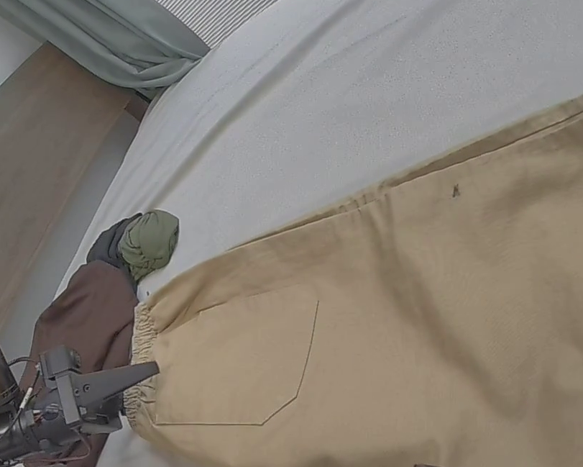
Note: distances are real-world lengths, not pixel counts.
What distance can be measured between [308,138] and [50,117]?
1022mm

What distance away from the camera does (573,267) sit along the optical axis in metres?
0.191

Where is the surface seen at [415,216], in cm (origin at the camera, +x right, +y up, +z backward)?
(8.8, 1.3, -26.4)

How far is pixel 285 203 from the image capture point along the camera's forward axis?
16.15 inches

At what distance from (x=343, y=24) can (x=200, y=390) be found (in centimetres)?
58.4

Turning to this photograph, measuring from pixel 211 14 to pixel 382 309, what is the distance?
1334mm

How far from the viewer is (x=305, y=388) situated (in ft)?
0.744

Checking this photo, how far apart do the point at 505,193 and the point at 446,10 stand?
316 millimetres

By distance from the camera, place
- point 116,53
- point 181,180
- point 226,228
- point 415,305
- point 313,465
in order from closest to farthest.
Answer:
point 313,465 → point 415,305 → point 226,228 → point 181,180 → point 116,53

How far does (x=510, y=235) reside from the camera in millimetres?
223

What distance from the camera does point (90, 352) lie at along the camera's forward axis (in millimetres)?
450

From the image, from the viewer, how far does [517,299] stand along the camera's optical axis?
0.647ft

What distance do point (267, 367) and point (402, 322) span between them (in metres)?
0.100

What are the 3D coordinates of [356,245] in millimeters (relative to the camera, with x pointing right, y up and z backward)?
(51, -8, -289)

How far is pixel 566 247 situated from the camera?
19.9cm

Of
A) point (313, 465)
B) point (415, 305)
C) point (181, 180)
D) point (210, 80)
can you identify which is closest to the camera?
point (313, 465)

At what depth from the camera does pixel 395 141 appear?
1.143 feet

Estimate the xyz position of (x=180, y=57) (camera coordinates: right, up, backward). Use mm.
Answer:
(-382, 639, -1255)

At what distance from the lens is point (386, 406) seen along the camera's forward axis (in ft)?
0.633

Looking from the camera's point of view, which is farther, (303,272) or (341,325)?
(303,272)

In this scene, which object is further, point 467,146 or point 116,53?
point 116,53

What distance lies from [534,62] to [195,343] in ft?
1.277

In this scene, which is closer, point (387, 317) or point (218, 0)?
point (387, 317)
